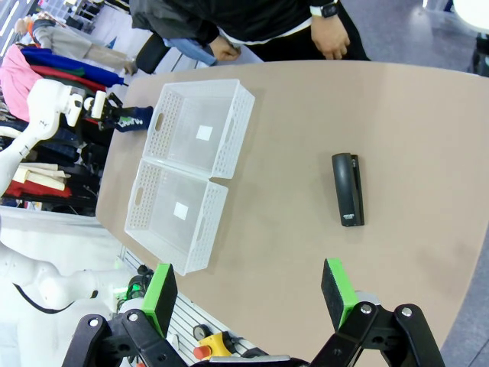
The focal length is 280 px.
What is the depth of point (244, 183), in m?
0.59
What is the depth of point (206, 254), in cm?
60.6
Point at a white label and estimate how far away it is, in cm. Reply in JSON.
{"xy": [204, 131], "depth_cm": 69.0}
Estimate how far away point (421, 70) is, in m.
0.39
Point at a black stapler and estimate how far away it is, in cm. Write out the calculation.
Location: (345, 162)
Edge pixels: (344, 152), (353, 225)
Apparent size = √((353 − 344)² + (225 − 152)²) = 74 px
True size ≈ 11.4 cm
Depth = focal length × true size / apparent size = 280 × 11.4 / 74 = 43.1 cm
